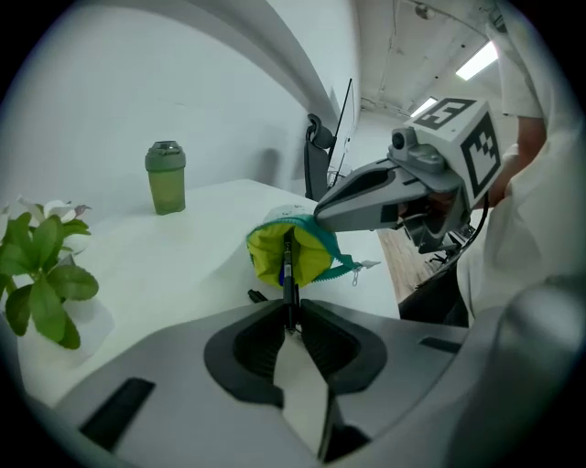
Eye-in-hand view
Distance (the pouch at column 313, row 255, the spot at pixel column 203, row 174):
22.7 inches
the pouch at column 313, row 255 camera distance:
5.8 inches
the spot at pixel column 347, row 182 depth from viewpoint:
5.6 inches
